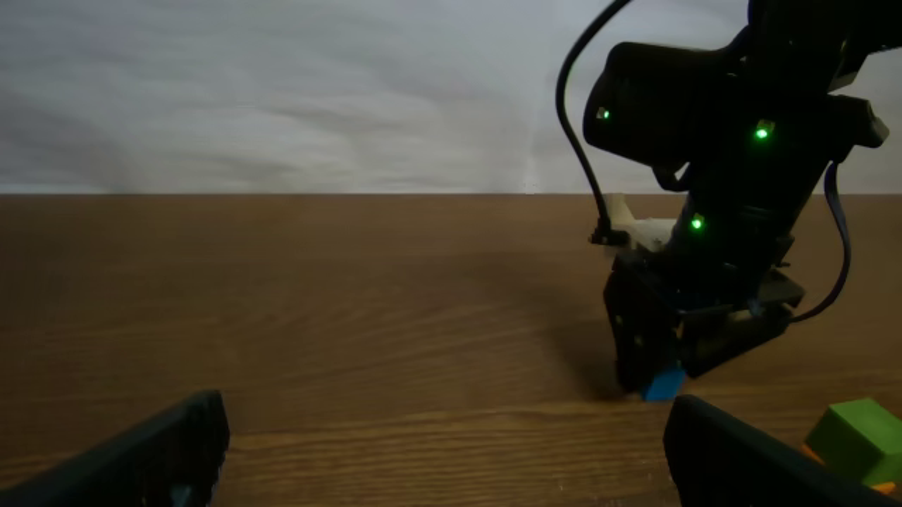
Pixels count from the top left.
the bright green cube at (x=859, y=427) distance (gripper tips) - 0.24 m
